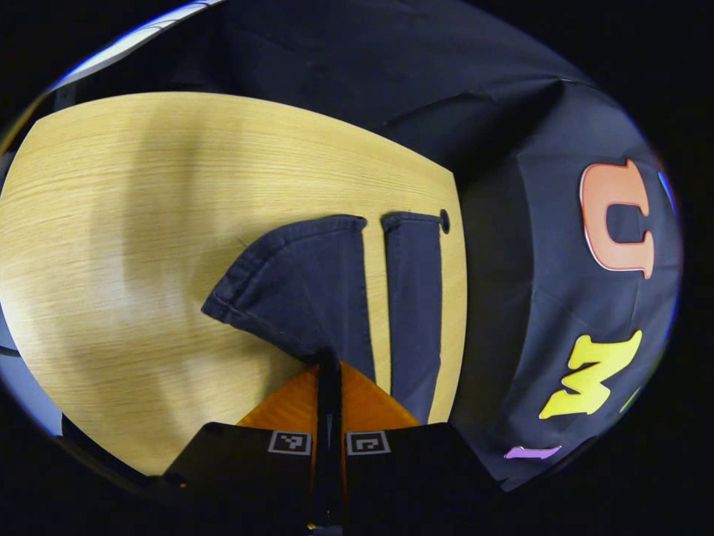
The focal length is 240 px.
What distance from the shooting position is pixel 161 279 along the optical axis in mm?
109

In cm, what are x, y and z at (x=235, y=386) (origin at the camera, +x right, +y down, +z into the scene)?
(-8.9, 10.1, 14.0)

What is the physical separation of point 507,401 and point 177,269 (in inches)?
32.92

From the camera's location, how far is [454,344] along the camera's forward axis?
0.528 m

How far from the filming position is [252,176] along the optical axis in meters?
0.157

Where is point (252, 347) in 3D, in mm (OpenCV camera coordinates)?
(-77, 67, 155)

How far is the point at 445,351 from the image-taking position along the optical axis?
19.18 inches

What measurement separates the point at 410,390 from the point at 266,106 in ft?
1.508

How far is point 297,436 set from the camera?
0.194 ft

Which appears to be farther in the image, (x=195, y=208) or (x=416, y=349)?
(x=416, y=349)

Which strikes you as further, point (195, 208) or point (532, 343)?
point (532, 343)

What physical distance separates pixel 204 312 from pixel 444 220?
0.441 m

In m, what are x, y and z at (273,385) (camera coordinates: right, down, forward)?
(-0.067, 0.111, 0.165)

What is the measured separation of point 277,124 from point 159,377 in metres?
0.248

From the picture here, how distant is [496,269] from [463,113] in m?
0.466

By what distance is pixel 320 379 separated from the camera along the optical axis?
4.64 inches

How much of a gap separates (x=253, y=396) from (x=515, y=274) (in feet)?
1.866

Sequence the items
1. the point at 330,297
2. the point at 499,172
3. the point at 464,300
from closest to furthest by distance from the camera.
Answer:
1. the point at 330,297
2. the point at 499,172
3. the point at 464,300

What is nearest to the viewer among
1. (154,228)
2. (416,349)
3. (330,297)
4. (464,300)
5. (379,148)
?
(154,228)

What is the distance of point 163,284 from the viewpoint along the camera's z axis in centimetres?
11.0

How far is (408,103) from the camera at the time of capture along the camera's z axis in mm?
470

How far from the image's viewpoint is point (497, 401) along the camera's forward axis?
20.92 inches

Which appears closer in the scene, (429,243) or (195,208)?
(195,208)
